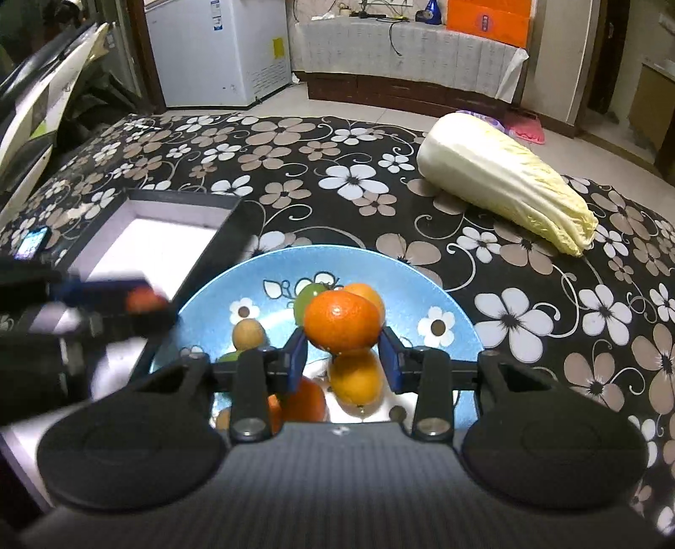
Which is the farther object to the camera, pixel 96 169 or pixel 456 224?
pixel 96 169

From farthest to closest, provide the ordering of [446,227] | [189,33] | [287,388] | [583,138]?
[583,138] → [189,33] → [446,227] → [287,388]

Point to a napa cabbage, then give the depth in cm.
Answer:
(502, 182), 25.8 cm

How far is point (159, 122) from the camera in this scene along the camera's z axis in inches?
21.02

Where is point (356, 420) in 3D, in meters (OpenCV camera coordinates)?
(0.009, 0.096, 0.171)

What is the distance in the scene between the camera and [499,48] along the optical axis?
3.573ft

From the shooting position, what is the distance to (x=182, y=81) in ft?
5.430

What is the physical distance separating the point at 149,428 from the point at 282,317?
17.7cm

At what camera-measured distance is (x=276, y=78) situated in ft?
5.984

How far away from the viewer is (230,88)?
1.600 metres

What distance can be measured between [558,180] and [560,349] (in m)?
0.160

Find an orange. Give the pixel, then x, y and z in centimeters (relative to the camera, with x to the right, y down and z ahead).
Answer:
[342,322], at (0.0, 2.6, 13.0)

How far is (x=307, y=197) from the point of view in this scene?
324 mm

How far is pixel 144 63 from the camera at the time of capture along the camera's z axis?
5.111 ft

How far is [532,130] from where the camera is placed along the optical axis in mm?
1418

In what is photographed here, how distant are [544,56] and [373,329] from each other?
2.029m

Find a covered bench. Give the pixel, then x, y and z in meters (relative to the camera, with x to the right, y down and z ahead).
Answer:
(405, 47), at (0.318, -1.069, 1.290)

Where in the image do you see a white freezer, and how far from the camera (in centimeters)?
(220, 51), 142.0 centimeters

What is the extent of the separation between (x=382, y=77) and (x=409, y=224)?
59.85 inches

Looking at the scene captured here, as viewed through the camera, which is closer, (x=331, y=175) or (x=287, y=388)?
(x=287, y=388)

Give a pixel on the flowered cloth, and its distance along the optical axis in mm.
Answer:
(295,169), 367 mm

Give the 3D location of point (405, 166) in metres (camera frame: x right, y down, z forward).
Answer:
(0.076, -0.113, 0.365)
